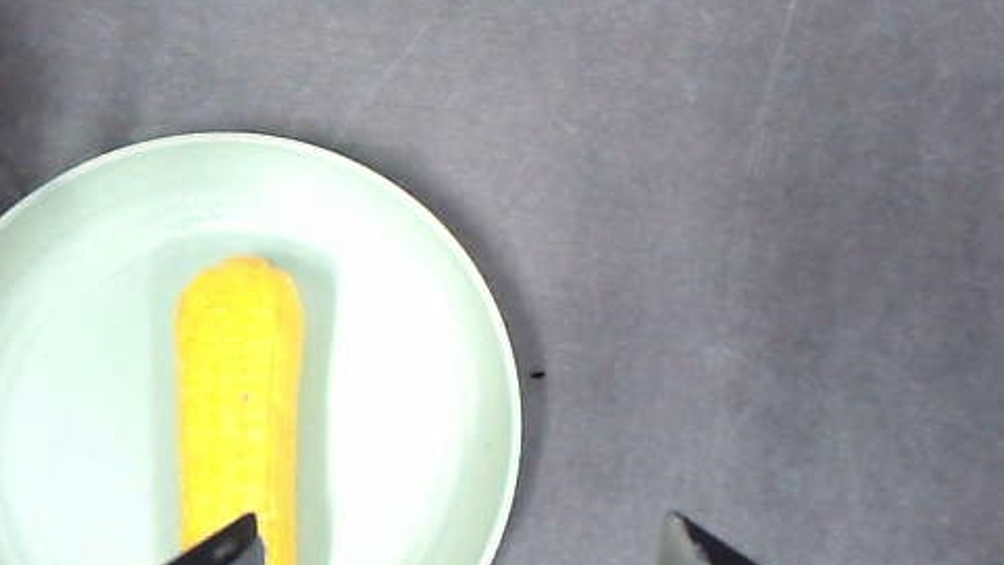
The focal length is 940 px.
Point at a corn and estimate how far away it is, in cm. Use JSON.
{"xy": [242, 315], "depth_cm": 29.6}
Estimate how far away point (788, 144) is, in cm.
35.4
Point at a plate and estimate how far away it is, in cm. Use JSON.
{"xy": [34, 474], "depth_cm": 32.1}
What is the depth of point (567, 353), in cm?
33.6
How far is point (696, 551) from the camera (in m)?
0.110
